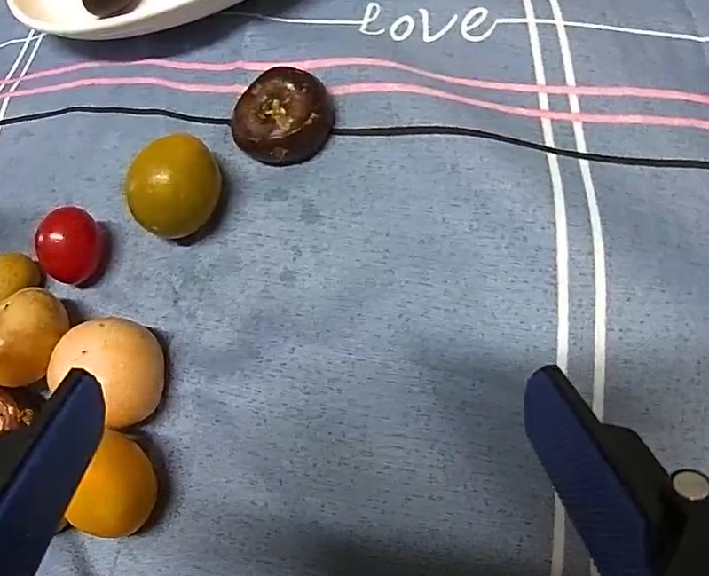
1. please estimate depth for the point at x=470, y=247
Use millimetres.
194 millimetres.
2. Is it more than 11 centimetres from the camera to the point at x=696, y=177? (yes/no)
Yes.
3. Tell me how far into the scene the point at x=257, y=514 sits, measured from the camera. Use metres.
0.173 metres.
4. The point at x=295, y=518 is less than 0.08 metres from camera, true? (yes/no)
No.
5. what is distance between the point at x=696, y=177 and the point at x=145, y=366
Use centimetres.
22.1 centimetres.
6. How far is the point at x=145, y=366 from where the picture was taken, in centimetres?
18.0 centimetres.
